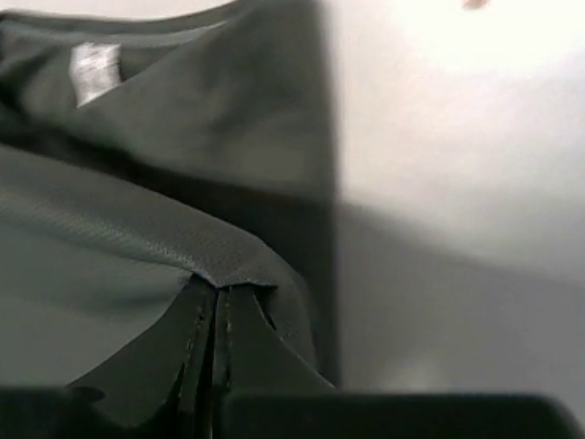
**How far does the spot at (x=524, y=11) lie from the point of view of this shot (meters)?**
0.155m

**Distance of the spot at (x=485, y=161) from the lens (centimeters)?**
17.0cm

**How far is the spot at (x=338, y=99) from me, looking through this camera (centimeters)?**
18.7cm

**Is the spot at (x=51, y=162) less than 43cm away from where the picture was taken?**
Yep

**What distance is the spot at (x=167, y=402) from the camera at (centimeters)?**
7.0cm

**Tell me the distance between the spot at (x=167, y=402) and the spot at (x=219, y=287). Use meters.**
0.057m

